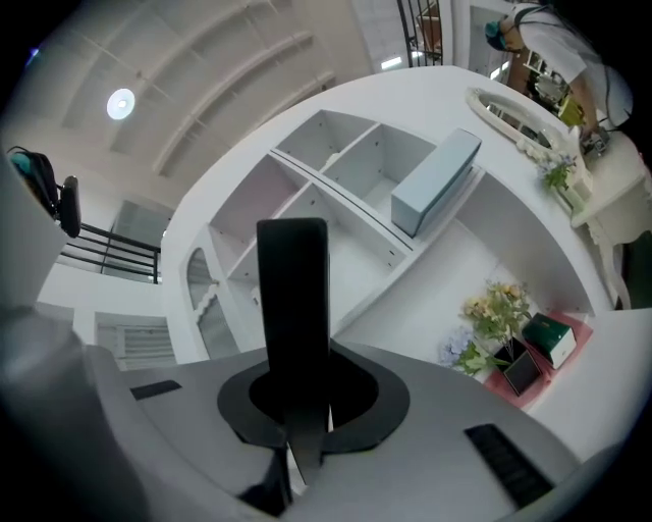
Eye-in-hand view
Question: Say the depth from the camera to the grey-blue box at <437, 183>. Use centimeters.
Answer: The depth is 19.4 cm.

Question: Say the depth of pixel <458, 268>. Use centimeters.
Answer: The depth is 41.2 cm.

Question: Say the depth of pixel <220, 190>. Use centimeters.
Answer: The depth is 108.0 cm.

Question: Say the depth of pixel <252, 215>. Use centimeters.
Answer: The depth is 68.9 cm.

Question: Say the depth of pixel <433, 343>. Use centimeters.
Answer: The depth is 39.5 cm.

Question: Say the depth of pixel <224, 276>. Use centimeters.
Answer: The depth is 43.3 cm.

